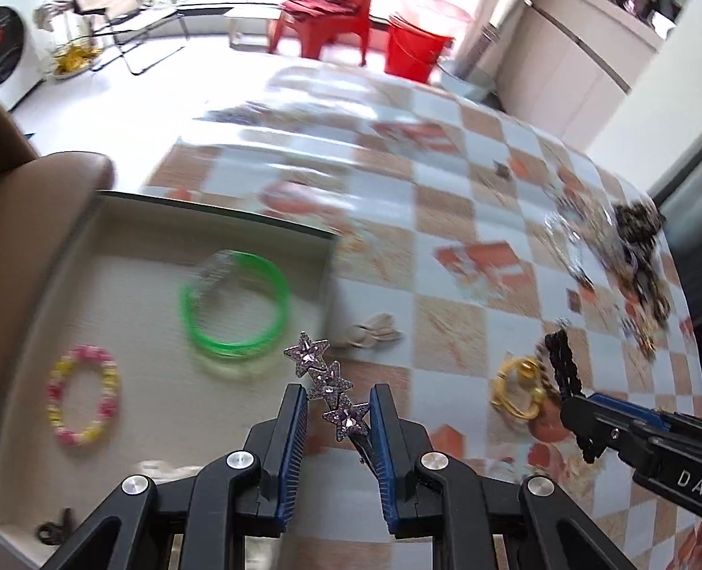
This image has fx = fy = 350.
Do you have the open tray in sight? yes
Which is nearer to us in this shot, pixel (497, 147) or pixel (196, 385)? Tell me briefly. The nearer to the camera, of pixel (497, 147) and pixel (196, 385), is pixel (196, 385).
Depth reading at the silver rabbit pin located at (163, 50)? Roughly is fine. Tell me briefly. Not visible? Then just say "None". None
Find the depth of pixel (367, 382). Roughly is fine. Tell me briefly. The camera is separated from pixel (367, 382) by 24 cm.
